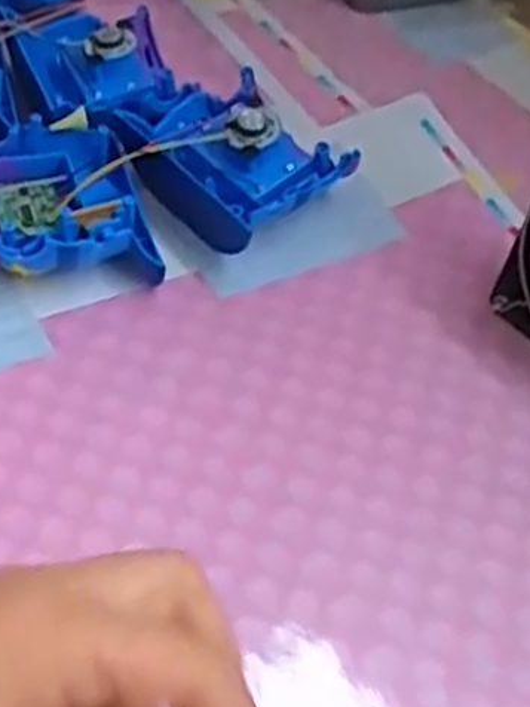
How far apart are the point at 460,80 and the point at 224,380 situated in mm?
276

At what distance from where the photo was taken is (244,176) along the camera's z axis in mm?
480

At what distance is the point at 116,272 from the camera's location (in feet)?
1.501

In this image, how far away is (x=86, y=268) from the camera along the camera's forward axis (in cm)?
45.3

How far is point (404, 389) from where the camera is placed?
45.0 centimetres

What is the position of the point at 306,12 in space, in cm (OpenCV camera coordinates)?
(2.4, -20.9, 64.0)

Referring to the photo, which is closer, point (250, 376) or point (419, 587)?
point (419, 587)

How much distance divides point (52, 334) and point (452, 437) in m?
0.177

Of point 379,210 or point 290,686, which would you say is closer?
point 290,686

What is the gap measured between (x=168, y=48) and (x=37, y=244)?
0.670ft

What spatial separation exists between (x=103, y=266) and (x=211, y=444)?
10.0cm

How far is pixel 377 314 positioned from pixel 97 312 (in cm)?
12.9

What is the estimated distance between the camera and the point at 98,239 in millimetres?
438

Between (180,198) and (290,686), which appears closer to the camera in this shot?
(290,686)

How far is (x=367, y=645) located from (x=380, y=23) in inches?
16.10

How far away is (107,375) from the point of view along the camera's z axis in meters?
0.430

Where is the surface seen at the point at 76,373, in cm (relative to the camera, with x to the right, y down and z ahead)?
(-8.0, 0.9, 42.7)

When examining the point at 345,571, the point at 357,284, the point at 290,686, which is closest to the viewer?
the point at 290,686

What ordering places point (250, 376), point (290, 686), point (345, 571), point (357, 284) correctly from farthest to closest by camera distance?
point (357, 284), point (250, 376), point (345, 571), point (290, 686)

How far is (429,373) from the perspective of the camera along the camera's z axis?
0.460 meters

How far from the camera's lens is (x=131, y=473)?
0.399m

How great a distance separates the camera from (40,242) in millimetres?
427

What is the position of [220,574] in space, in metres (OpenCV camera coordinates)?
(-0.017, 0.082, 0.375)
